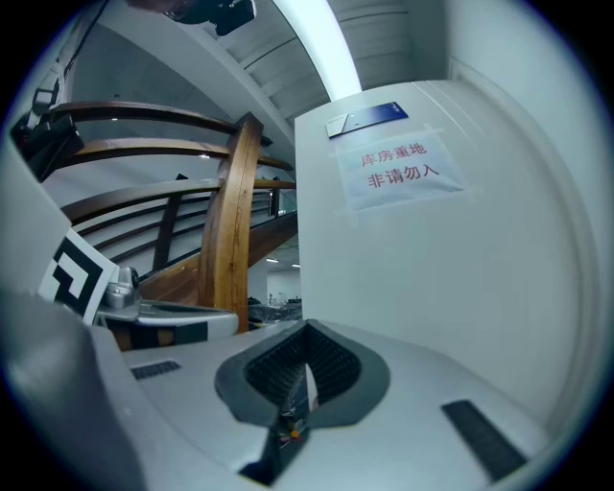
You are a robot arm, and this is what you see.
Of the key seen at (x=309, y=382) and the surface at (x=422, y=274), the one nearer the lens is the surface at (x=422, y=274).
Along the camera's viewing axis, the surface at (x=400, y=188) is 30 centimetres out.
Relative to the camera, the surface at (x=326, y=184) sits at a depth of 39 centimetres.
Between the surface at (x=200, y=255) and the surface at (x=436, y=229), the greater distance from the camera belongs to the surface at (x=200, y=255).
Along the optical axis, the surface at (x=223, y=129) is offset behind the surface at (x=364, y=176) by 26 centimetres.
